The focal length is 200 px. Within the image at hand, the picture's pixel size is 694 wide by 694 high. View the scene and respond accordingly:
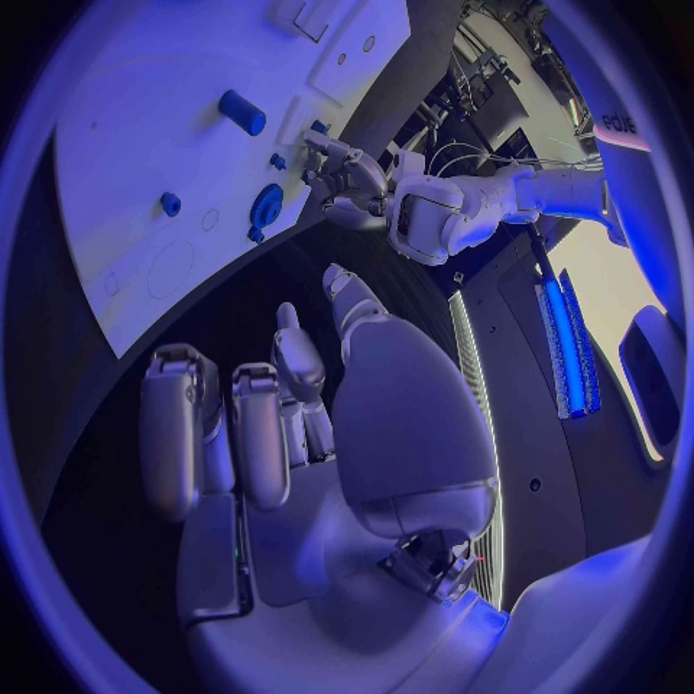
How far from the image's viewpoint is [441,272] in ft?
8.14

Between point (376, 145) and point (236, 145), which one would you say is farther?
point (376, 145)

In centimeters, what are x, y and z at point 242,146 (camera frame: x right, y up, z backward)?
(-9.7, 15.8, -13.8)

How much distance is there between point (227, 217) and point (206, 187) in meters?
0.06

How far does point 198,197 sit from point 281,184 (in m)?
0.15

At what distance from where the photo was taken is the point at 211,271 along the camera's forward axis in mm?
234

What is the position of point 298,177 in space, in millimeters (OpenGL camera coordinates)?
(-71, 227, -275)

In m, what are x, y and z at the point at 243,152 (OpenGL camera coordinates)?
(-0.099, 0.158, -0.146)

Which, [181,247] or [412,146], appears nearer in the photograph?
[181,247]

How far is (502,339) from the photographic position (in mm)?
1458

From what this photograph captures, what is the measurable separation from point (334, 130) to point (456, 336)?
231.6 cm

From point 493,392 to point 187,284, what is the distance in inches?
71.86

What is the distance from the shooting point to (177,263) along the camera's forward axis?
16.1 cm

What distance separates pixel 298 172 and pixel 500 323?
211.8cm

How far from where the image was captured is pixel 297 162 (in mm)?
241

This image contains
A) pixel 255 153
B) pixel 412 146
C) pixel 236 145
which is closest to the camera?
pixel 236 145

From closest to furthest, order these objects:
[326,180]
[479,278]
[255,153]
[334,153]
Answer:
[255,153], [334,153], [326,180], [479,278]

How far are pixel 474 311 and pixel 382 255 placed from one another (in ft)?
4.42

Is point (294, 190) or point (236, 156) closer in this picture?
point (236, 156)

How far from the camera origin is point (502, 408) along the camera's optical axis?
113.7cm

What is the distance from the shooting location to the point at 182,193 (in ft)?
0.38

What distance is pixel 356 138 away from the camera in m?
0.33

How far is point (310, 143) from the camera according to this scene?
0.646 feet
